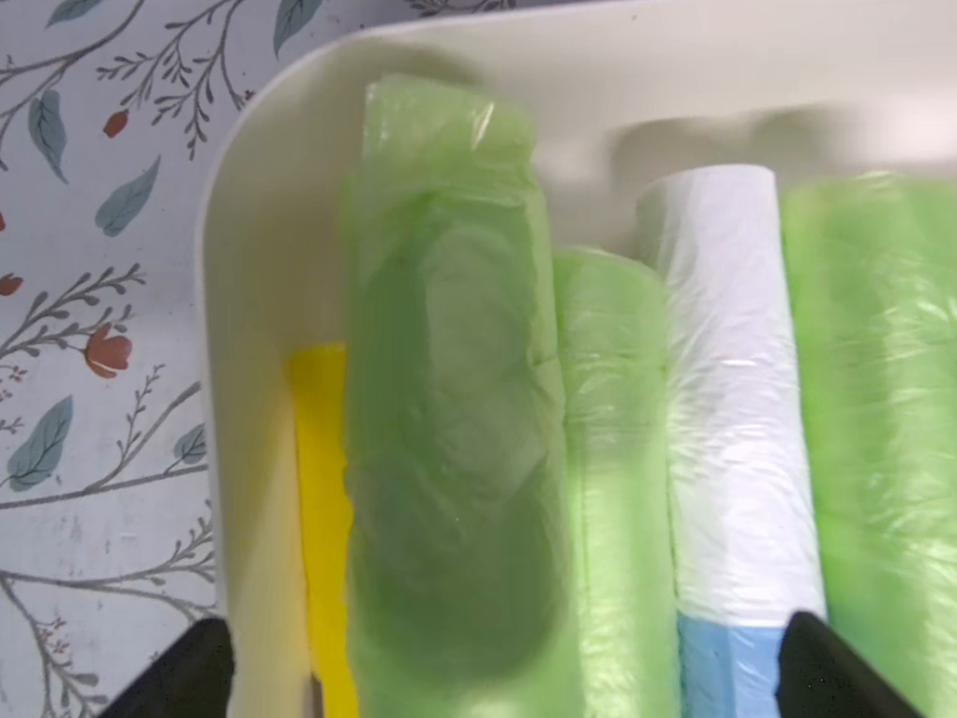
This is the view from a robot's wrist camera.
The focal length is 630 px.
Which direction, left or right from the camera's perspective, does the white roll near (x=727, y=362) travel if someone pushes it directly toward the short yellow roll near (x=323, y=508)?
left

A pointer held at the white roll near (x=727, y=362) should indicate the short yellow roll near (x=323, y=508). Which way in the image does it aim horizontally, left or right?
left

